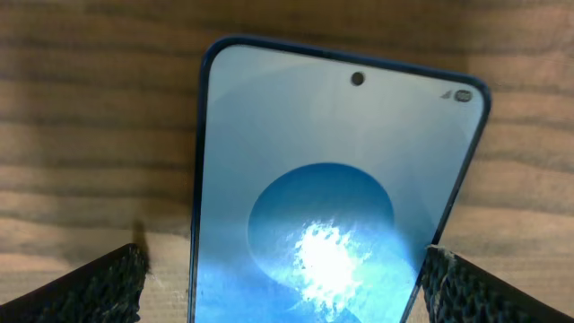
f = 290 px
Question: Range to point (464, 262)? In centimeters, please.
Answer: 8.3 cm or so.

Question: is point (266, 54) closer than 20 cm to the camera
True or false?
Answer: True

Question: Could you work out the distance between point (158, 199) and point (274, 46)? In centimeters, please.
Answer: About 5.9 cm, straight-line.

